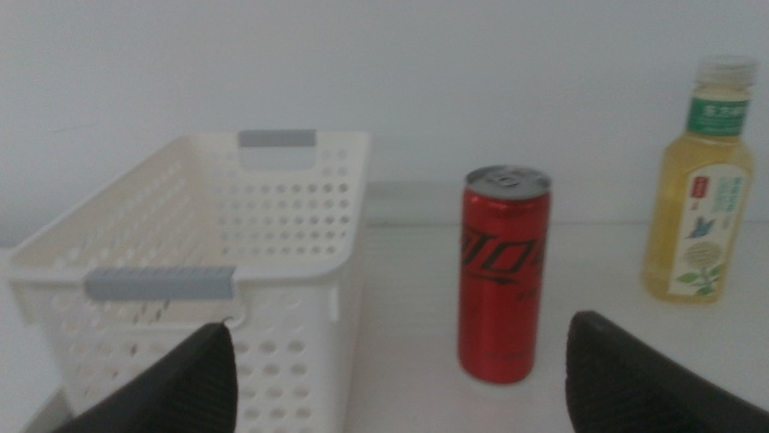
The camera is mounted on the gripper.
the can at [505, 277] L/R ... right
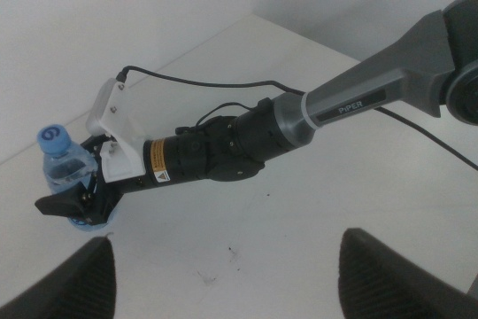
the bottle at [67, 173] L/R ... left
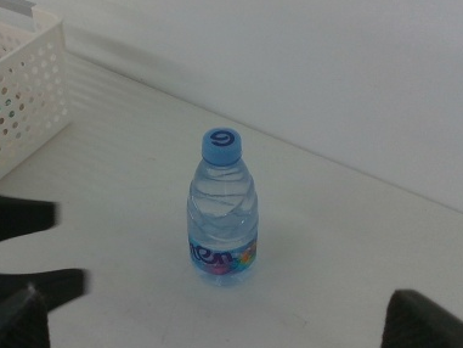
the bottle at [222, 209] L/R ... right
